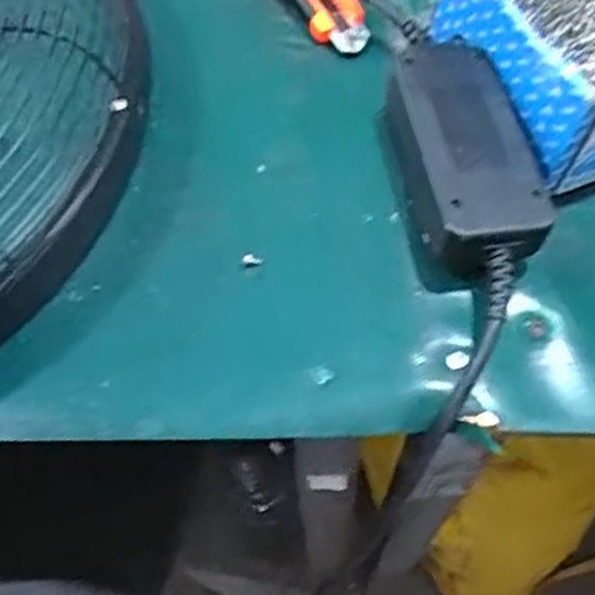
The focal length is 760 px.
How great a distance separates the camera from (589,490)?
0.767m

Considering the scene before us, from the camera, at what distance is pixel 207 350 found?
36.1 centimetres

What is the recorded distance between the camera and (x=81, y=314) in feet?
1.214

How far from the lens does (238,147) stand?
415 millimetres

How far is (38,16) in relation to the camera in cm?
34.7

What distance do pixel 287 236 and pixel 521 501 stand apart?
490 mm

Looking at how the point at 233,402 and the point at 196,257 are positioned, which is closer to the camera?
the point at 233,402

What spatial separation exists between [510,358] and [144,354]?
171mm

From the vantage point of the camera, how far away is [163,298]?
1.238 ft

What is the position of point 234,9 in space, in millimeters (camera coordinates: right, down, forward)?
(-39, -180, 476)

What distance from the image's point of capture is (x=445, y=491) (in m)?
0.460

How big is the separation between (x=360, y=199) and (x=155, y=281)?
4.38 inches

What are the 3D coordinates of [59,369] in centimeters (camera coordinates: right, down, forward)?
(-11.0, 3.3, 35.6)

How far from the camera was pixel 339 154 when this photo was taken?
401 mm

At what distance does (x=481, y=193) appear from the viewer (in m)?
0.342

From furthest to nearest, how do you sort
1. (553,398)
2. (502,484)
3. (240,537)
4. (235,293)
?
(240,537), (502,484), (235,293), (553,398)

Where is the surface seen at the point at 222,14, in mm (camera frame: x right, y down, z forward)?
(-47, -179, 481)

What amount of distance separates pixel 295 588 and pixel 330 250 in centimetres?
71.3

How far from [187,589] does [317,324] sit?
2.379 feet

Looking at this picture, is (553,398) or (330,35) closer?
(553,398)

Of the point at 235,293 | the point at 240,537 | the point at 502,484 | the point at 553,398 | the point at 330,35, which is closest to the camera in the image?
the point at 553,398

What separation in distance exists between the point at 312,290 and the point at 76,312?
0.114 metres

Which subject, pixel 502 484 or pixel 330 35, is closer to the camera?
pixel 330 35
